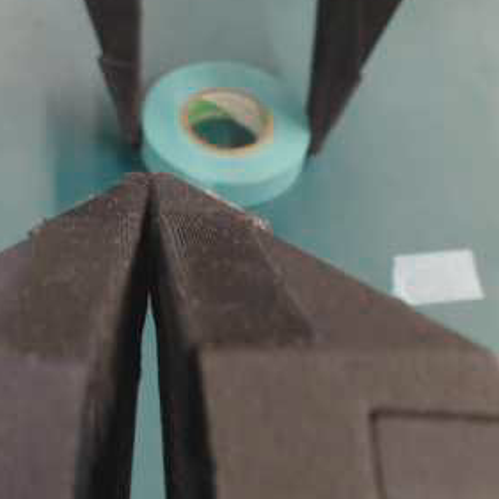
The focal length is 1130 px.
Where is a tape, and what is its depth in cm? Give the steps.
Pixel: (224, 126)
Opposite edges: (148, 98), (304, 159)
Size in pixels = sqrt((304 - 148)^2 + (159 - 98)^2) = 168 px
Real size ≈ 5.3 cm
Depth = focal length * real size / size in pixels = 1130 * 5.3 / 168 = 35.6 cm
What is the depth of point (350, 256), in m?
0.343
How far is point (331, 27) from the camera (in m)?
0.325
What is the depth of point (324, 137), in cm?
35.5
